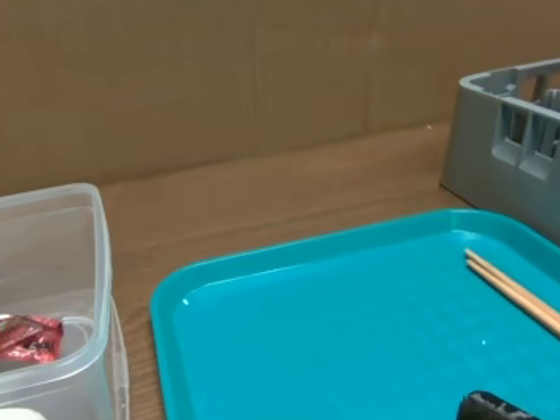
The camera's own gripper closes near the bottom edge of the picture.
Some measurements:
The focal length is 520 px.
1. Measured only along the gripper's pointing direction, how far away from the fingertips is the tub seen at (18,261), in m? No need to be exact. Format: JSON
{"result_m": 0.24}
2. Do I correct left or right to get aligned with the tub seen at (18,261)? Format: JSON
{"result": "left"}
